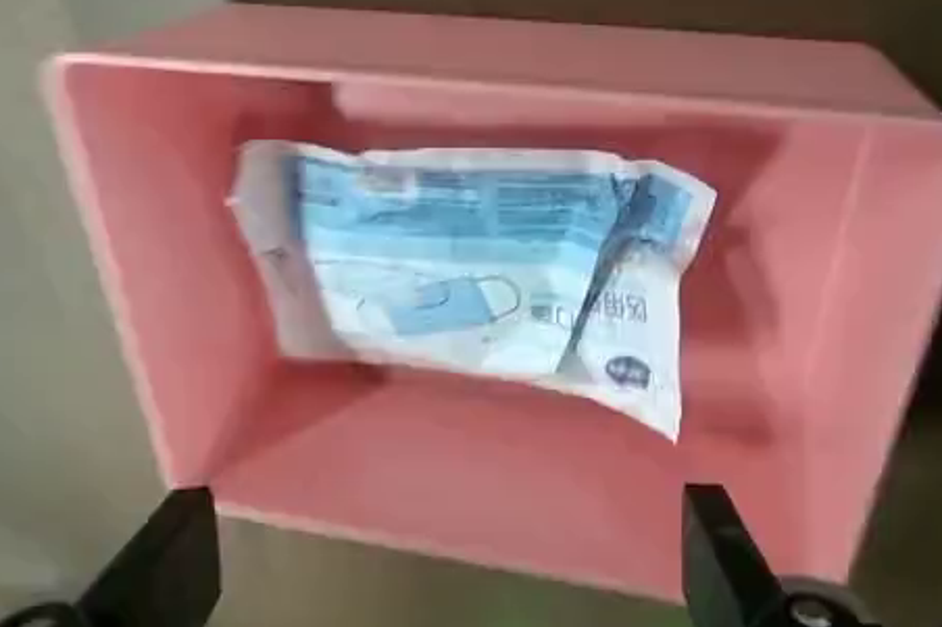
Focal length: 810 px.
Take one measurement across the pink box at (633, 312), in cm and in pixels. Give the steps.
Actual size ≈ 32.1 cm
Endpoints: (103, 273), (928, 334)
Size in the image = √((928 − 103)² + (334 − 273)²) = 827 px
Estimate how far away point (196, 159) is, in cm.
38.0
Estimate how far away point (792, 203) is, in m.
0.36
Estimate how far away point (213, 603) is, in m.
0.14
